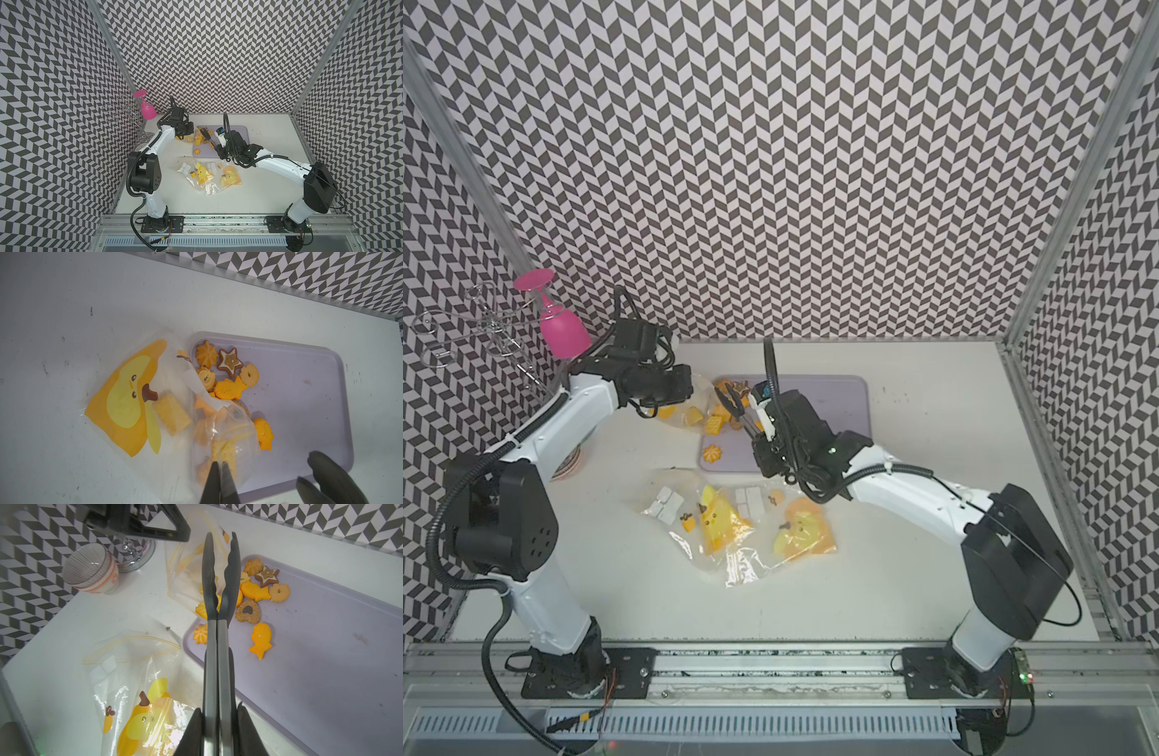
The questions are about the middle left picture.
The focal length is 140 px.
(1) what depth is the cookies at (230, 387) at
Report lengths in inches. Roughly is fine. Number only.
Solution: 10
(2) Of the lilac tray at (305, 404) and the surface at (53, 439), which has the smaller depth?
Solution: surface at (53, 439)
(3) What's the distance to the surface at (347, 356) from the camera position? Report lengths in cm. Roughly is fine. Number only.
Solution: 40
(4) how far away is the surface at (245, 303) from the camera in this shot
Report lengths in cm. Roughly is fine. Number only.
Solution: 31
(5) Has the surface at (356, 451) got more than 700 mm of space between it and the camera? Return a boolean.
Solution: false
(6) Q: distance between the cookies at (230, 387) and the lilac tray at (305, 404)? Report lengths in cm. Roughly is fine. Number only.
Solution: 20
